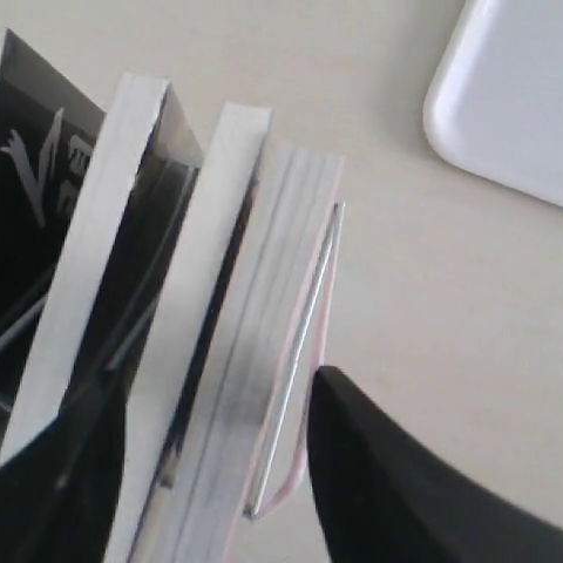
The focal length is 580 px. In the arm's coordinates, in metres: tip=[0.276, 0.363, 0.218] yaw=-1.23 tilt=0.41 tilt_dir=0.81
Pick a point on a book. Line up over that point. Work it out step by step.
Book: at (18, 131)
Going straight down, the gripper lands at: (224, 400)
Gap right in the picture ≈ -0.063 m
Gap up in the picture ≈ 0.066 m
Picture right, in the arm's axes = (cos(yaw), sin(yaw)) = (cos(-1.23), sin(-1.23)) = (0.334, -0.942)
Picture up, in the arm's axes = (-sin(yaw), cos(yaw)) = (0.942, 0.334)
Move = gap right · picture right + gap up · picture up = -0.063 · (0.334, -0.942) + 0.066 · (0.942, 0.334) = (0.041, 0.081) m
Target = tip + move = (0.276, 0.363) + (0.041, 0.081) = (0.317, 0.444) m
Length of the move = √(0.041² + 0.081²) = 0.091 m
Lined up before moving (within 0.02 m)? 0.091 ≥ 0.02, so no
